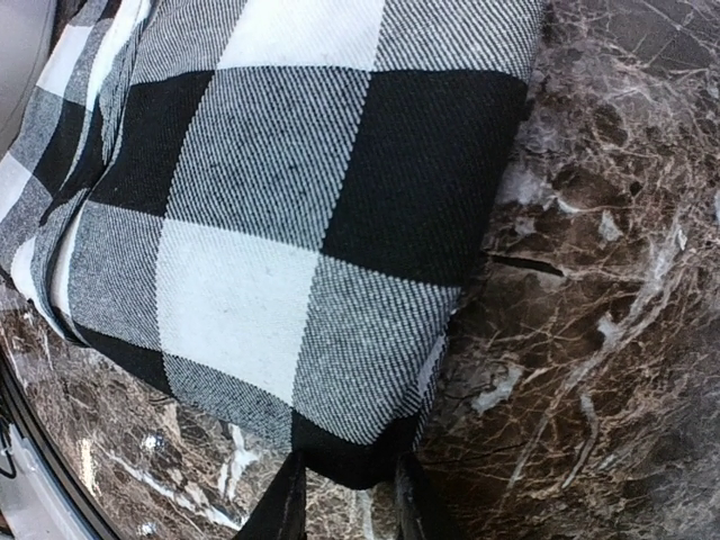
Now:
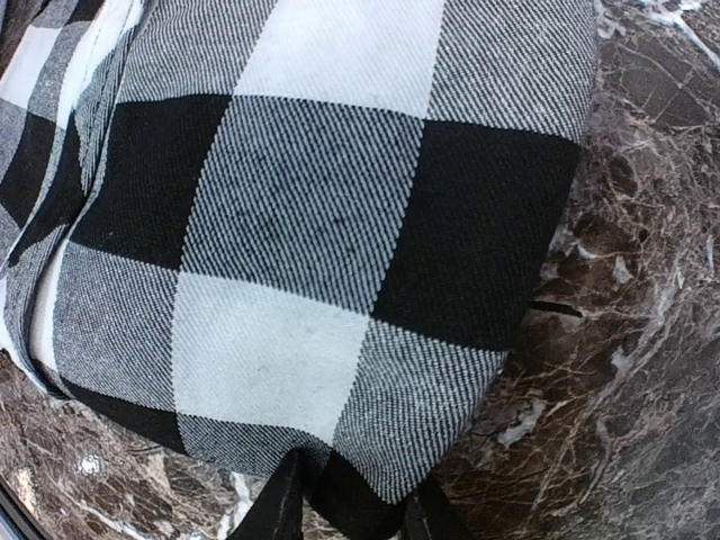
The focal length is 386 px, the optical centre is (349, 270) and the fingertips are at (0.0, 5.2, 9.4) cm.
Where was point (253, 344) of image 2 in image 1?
[222, 286]
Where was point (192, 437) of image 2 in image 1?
[176, 378]
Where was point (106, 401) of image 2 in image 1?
[107, 341]
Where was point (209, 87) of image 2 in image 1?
[199, 65]
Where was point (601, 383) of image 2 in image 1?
[586, 351]
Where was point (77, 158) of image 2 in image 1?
[100, 134]
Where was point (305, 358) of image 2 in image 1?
[264, 302]
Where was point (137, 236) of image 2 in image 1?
[135, 190]
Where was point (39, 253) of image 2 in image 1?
[64, 212]
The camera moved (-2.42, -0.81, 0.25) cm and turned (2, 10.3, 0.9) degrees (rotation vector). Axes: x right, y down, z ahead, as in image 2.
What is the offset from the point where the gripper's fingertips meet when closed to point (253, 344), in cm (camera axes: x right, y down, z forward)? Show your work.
Match in image 1: (222, 286)
Lens distortion: small
Without the rotation = (222, 286) rotated by (-2, -10.3, -0.9) degrees = (139, 304)
Shift in x = 139 - 253 = -114 px
Pixels from centre = 139 - 349 = -210 px
Depth = (focal length * move right - pixels from centre * move ahead) / shift = (386 * (-2.42) - (-210) * 0.25) / (-114) = (-934.12 - (-52.5)) / (-114) = -881.62 / (-114) = 7.7 cm
Right of the camera = (x - centre x) * depth / focal length = (253 - 349) * 7.7 / 386 = -1.9 cm
Down from the camera = (y - centre y) * depth / focal length = (344 - 270) * 7.7 / 386 = 1.5 cm
From the fingertips = (right, down, depth) - fingertips = (-1.9, 1.5, 7.7) - (0.0, 5.2, 9.4) = (-1.9, -3.7, -1.7) cm
Between the fingers? no
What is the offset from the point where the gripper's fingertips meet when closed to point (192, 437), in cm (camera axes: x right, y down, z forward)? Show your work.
Match in image 1: (176, 378)
Lens distortion: significant, but it mostly cancels in the depth
Without the rotation = (176, 378) rotated by (-2, -10.3, -0.9) degrees = (84, 409)
Shift in x = 84 - 192 = -108 px
Pixels from centre = 84 - 349 = -265 px
Depth = (focal length * move right - pixels from centre * move ahead) / shift = (386 * (-2.42) - (-265) * 0.25) / (-108) = (-934.12 - (-66.25)) / (-108) = -867.87 / (-108) = 8.0 cm
Right of the camera ≈ -3.7 cm
Down from the camera ≈ 3.9 cm
From the fingertips = (right, down, depth) - fingertips = (-3.7, 3.9, 8.0) - (0.0, 5.2, 9.4) = (-3.7, -1.3, -1.4) cm
Between the fingers? maybe
